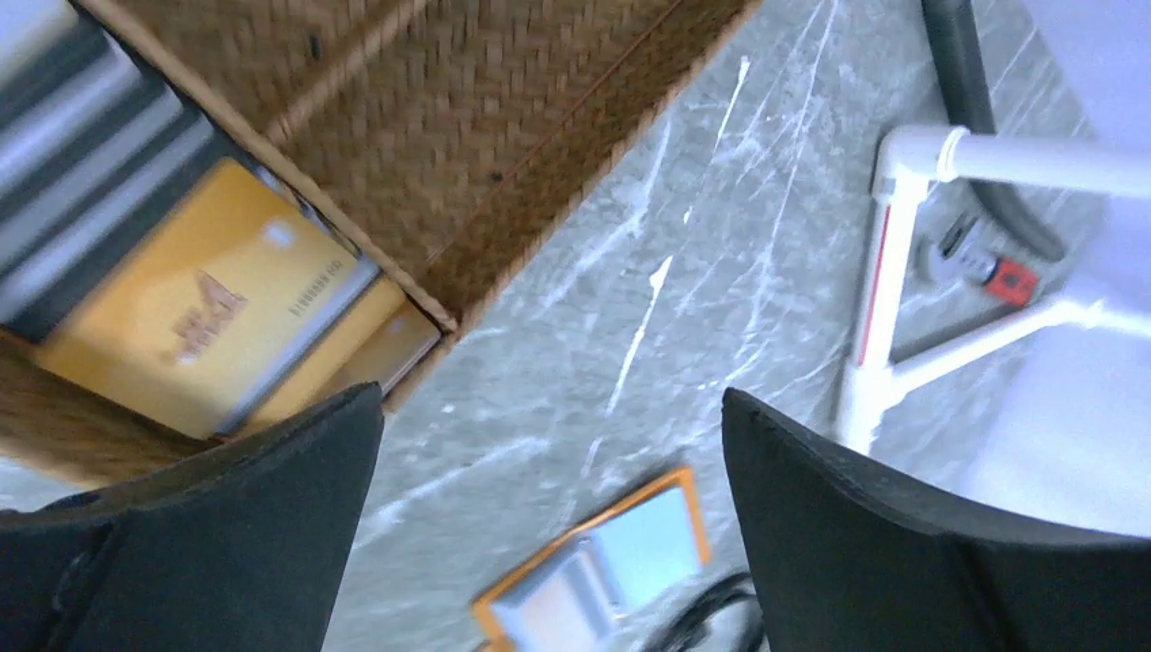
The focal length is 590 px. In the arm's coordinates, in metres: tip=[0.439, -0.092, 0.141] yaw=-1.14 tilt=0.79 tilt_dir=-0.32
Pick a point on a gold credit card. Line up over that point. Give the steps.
Gold credit card: pixel (205, 306)
Where the gripper would land: (440, 320)
Gap right in the image ≈ -0.068 m
Gap up in the image ≈ 0.007 m
Image right, in the arm's axes = (cos(yaw), sin(yaw)) = (cos(-1.14), sin(-1.14)) = (0.418, -0.909)
Image up, in the arm's axes = (-sin(yaw), cos(yaw)) = (0.909, 0.418)
Move = gap right × image right + gap up × image up = -0.068 × (0.418, -0.909) + 0.007 × (0.909, 0.418) = (-0.022, 0.065) m
Goal = tip + move = (0.439, -0.092) + (-0.022, 0.065) = (0.417, -0.027) m
Length of the move = √((-0.022)² + 0.065²) = 0.069 m
Already lined up (within 0.02 m)? 0.069 ≥ 0.02, so no
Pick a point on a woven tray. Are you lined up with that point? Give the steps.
Woven tray: pixel (445, 114)
Where the gripper would land: (440, 320)
Gap right in the image ≈ 0.027 m
Gap up in the image ≈ 0.069 m
Image right, in the arm's axes = (cos(yaw), sin(yaw)) = (cos(-1.14), sin(-1.14)) = (0.418, -0.909)
Image up, in the arm's axes = (-sin(yaw), cos(yaw)) = (0.909, 0.418)
Move = gap right × image right + gap up × image up = 0.027 × (0.418, -0.909) + 0.069 × (0.909, 0.418) = (0.074, 0.004) m
Goal = tip + move = (0.439, -0.092) + (0.074, 0.004) = (0.513, -0.088) m
Length of the move = √(0.074² + 0.004²) = 0.074 m
Lined up (within 0.02 m)? 0.074 ≥ 0.02, so no
